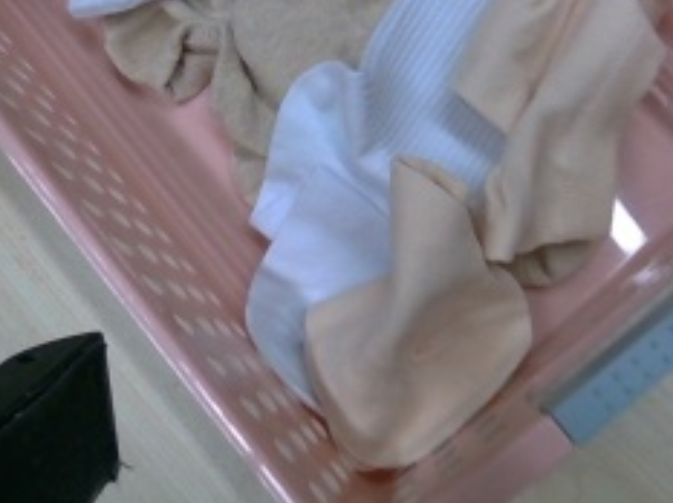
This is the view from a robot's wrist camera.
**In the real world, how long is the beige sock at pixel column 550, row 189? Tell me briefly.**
Around 3.7 in long.

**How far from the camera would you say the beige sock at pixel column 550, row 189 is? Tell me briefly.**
8.2 in or so.

